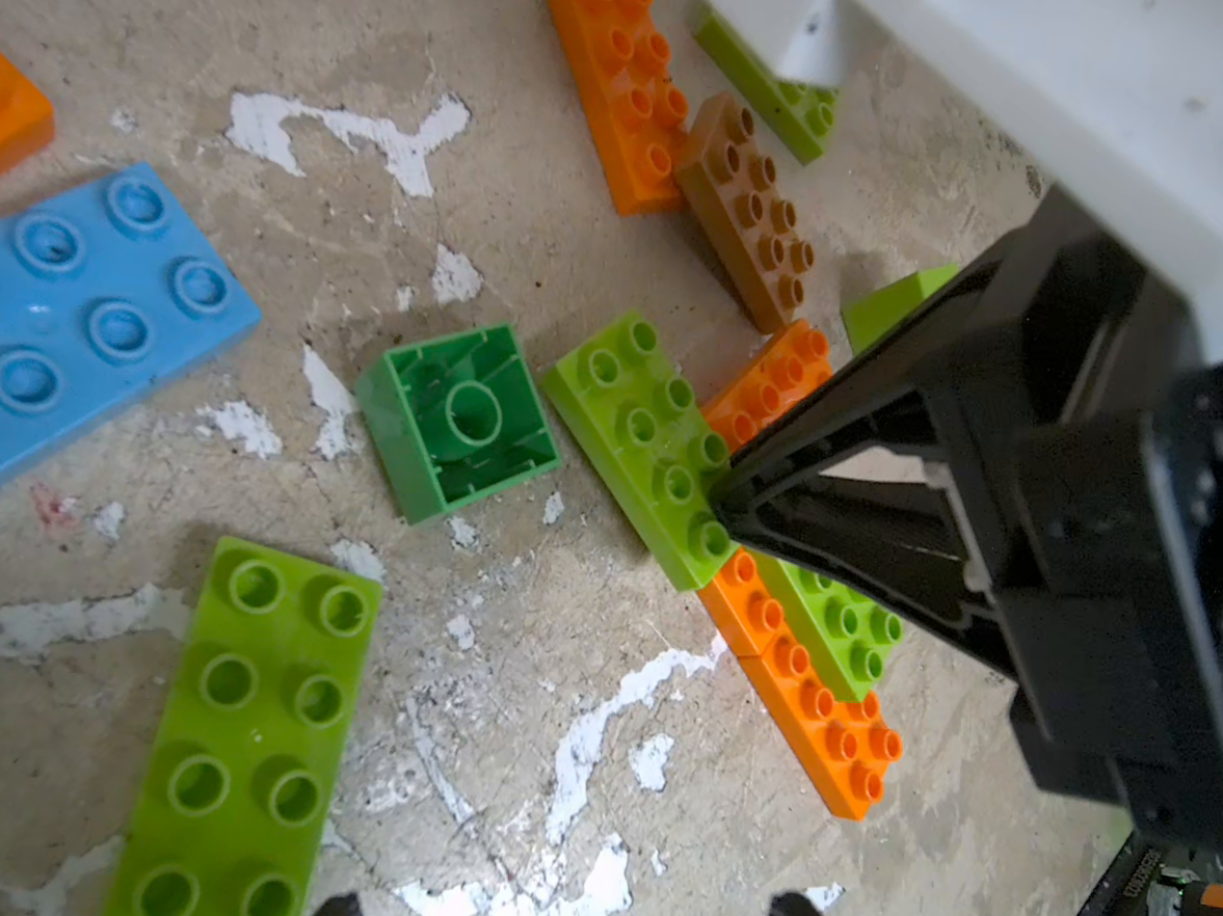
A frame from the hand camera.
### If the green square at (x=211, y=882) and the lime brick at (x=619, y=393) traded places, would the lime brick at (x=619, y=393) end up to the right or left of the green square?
left

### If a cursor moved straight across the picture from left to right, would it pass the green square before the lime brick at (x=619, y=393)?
yes

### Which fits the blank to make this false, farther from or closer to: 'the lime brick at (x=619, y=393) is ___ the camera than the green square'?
closer to

